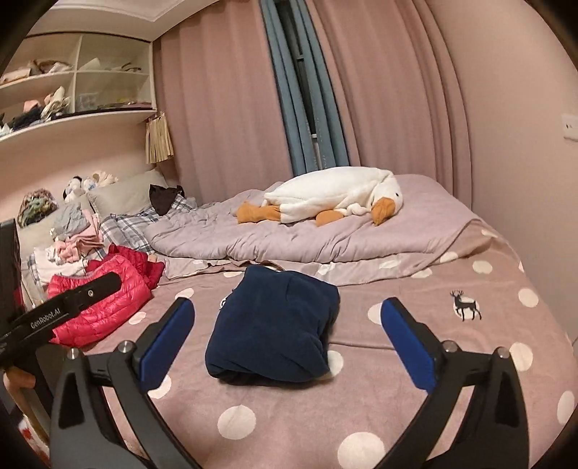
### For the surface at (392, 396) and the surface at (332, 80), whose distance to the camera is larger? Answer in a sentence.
That would be the surface at (332, 80).

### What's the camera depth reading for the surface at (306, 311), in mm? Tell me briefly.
Estimated at 363mm.

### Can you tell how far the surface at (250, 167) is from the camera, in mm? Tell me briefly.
Maybe 1541mm.

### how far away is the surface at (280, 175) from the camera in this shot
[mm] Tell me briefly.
Around 1510mm.

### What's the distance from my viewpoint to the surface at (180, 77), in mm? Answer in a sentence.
The depth is 1342mm.

